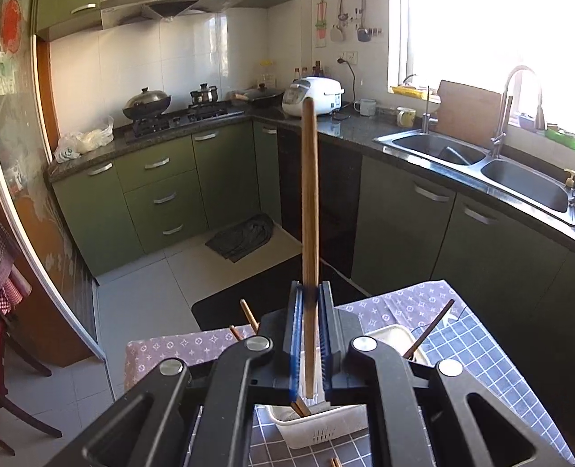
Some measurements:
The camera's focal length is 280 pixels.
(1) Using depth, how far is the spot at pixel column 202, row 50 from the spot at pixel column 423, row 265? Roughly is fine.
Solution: approx 1997 millimeters
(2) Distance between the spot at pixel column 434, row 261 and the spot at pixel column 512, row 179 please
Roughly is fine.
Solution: Just about 477 millimeters.
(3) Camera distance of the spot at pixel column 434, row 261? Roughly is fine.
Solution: It's roughly 873 millimeters from the lens.
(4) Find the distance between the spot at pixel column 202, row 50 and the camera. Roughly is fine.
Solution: I'd say 1647 millimeters.
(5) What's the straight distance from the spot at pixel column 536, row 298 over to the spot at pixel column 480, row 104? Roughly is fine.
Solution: The distance is about 872 millimeters.
